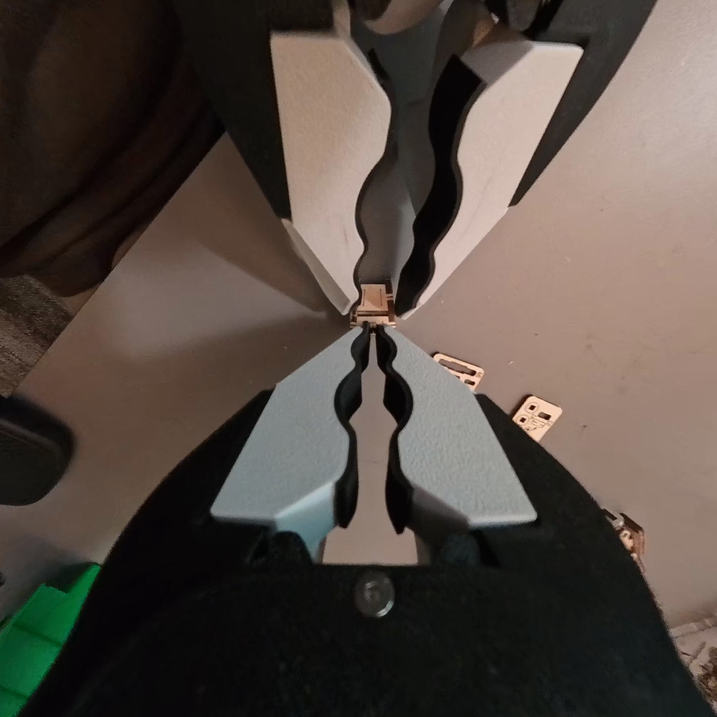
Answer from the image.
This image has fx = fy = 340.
What is the distance between the camera and point column 132, row 468? Answer: 9.0 inches
Distance of point column 554, row 135 from the lens? Answer: 3.4 inches
Depth of point column 711, row 349 from the viewer? Answer: 6.4 inches
How much distance lies between point column 711, row 349 and point column 496, row 454, point to point? Answer: 6.8 inches
